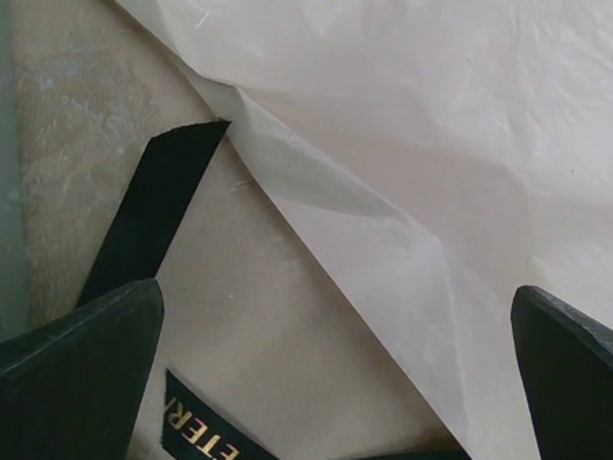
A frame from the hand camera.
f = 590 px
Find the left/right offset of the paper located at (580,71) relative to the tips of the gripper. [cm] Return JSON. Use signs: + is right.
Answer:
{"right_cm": 11.9}
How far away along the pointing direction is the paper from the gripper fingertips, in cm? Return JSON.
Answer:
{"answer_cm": 17.1}
